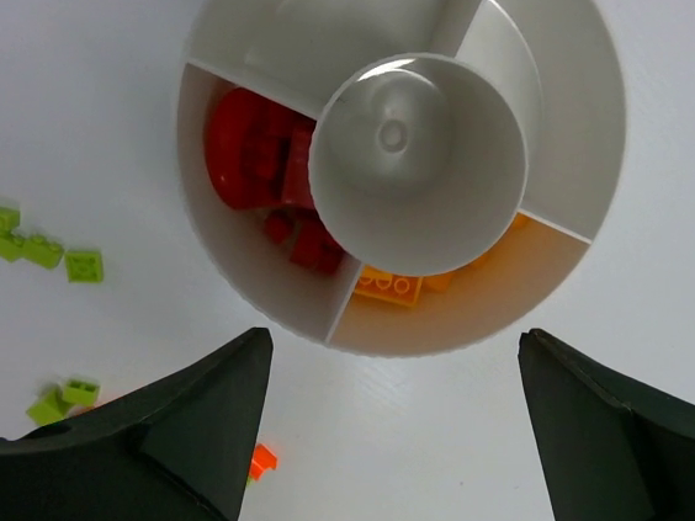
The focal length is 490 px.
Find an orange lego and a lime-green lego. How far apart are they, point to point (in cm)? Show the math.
Orange lego: at (401, 290), depth ≈ 20.7 cm
Lime-green lego: at (83, 264), depth ≈ 24.8 cm
Gap across the image ≈ 16.5 cm
Depth gap = 24.8 - 20.7 = 4.1 cm
Distance = sqrt(gap across the image^2 + depth gap^2) = sqrt(16.5^2 + 4.1^2) = 17.0 cm
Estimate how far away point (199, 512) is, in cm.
9.5
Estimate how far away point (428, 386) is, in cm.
30.2
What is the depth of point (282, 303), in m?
0.18
